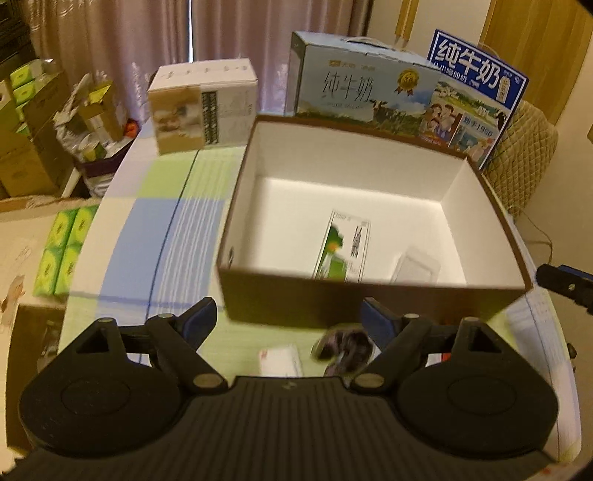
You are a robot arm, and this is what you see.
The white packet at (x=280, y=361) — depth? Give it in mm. 248mm
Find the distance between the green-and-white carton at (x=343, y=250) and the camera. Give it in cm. 33.4cm
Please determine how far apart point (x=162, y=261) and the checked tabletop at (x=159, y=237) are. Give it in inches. 1.6in
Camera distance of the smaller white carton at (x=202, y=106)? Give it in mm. 406mm
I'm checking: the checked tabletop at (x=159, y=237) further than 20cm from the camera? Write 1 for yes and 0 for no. 1
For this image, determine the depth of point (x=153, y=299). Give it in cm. 30.0cm
